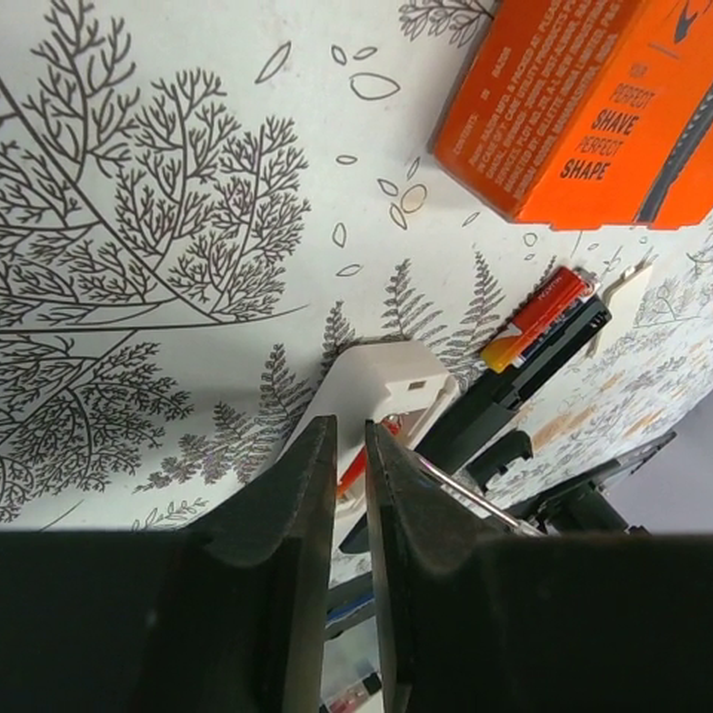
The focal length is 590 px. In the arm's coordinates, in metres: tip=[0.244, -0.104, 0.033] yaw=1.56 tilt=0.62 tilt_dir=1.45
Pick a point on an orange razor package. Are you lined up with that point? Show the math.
Orange razor package: pixel (602, 112)
Where the gripper would land, going straight down: (332, 410)
Gap right in the image ≈ 0.049 m
Gap up in the image ≈ 0.075 m
Image right, in the arm's axes = (cos(yaw), sin(yaw)) = (cos(1.56), sin(1.56)) = (0.011, 1.000)
Image up, in the arm's axes = (-sin(yaw), cos(yaw)) = (-1.000, 0.011)
Move = gap right × image right + gap up × image up = 0.049 × (0.011, 1.000) + 0.075 × (-1.000, 0.011) = (-0.074, 0.050) m
New position = tip + move = (0.244, -0.104) + (-0.074, 0.050) = (0.170, -0.054) m
Length of the move = √((-0.074)² + 0.050²) = 0.089 m
Lined up (within 0.02 m)? 0.089 ≥ 0.02, so no
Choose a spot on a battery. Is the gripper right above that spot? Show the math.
Battery: pixel (566, 288)
Where the gripper would land, going straight down: (332, 410)
Gap right in the image ≈ 0.096 m
Gap up in the image ≈ -0.014 m (as if seen from straight overhead; perspective puts the point's pixel above the landing spot)
Image right, in the arm's axes = (cos(yaw), sin(yaw)) = (cos(1.56), sin(1.56)) = (0.011, 1.000)
Image up, in the arm's axes = (-sin(yaw), cos(yaw)) = (-1.000, 0.011)
Move = gap right × image right + gap up × image up = 0.096 × (0.011, 1.000) + (-0.014) × (-1.000, 0.011) = (0.015, 0.096) m
New position = tip + move = (0.244, -0.104) + (0.015, 0.096) = (0.259, -0.008) m
Length of the move = √(0.015² + 0.096²) = 0.097 m
Lined up (within 0.02 m)? 0.097 ≥ 0.02, so no
